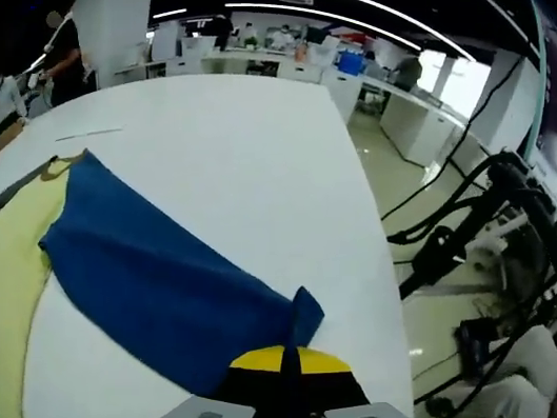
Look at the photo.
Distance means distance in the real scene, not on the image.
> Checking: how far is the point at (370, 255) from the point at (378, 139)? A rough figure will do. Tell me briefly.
Close to 115 in.
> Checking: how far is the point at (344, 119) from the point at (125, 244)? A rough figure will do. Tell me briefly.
Close to 93 in.
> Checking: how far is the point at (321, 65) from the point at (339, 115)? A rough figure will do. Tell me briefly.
Close to 71 in.
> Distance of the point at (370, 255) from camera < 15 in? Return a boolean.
True
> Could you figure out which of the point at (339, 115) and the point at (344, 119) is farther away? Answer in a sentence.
The point at (344, 119) is the farther one.
